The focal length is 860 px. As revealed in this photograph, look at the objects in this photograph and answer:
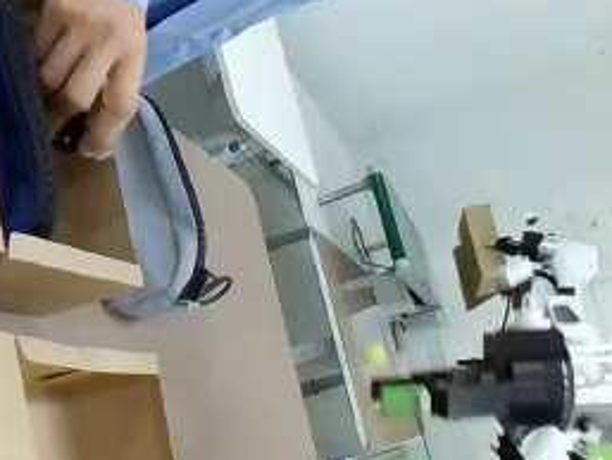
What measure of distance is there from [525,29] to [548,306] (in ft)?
9.410

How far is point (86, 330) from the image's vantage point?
0.695 meters

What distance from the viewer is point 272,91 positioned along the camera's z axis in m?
1.761

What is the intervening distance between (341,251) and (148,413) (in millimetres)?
1798

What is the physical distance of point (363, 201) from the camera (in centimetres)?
284.4

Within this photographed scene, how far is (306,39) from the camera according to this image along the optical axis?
3234 mm

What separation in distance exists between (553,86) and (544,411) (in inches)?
129.74

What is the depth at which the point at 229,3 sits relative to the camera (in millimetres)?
871

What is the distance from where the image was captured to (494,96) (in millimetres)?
3825

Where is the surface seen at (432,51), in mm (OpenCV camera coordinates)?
(516, -730, 3455)

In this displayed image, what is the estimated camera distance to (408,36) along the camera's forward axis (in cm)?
333.4

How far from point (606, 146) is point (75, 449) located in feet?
11.254

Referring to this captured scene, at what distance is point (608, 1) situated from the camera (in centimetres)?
330.3

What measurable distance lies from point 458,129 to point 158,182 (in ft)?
10.444

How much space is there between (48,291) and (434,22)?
2.910m

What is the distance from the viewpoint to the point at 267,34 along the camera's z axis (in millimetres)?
1908

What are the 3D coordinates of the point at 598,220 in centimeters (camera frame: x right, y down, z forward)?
(126.5, -4.6, 358.8)

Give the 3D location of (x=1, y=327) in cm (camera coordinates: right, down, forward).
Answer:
(-21.3, 6.7, 57.5)
